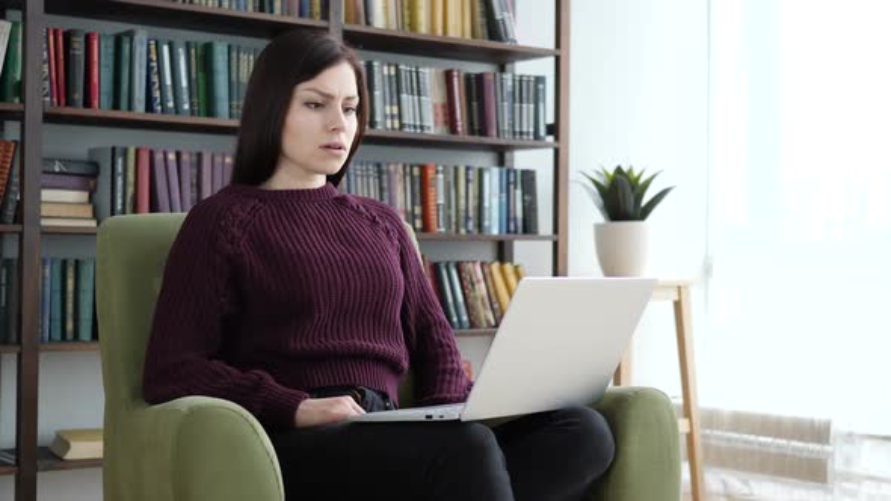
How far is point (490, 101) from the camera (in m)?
3.721
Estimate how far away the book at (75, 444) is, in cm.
307.1
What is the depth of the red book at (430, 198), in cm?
362.9
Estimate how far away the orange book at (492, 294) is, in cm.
375.4
